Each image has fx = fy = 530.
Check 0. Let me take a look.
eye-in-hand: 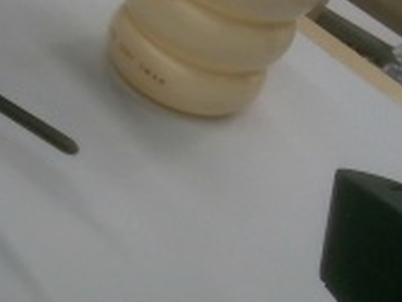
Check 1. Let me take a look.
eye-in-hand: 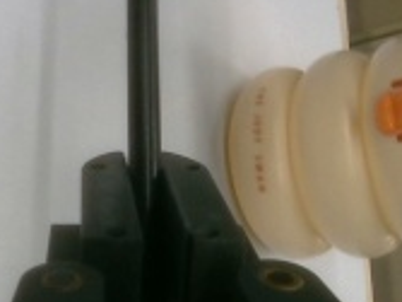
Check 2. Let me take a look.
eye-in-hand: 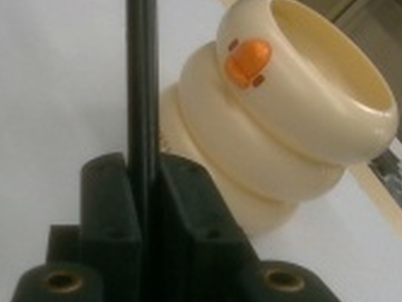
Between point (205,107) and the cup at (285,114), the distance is 0.038m.
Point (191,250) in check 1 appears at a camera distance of 0.076m.
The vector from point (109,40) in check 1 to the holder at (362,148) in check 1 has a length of 0.113m.
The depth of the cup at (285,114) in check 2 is 0.240m.
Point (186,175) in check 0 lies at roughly 0.276m from the camera.
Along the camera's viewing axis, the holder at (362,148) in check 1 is 0.234m out.
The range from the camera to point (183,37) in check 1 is 0.249m.
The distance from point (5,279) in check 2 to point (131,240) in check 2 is 0.138m.
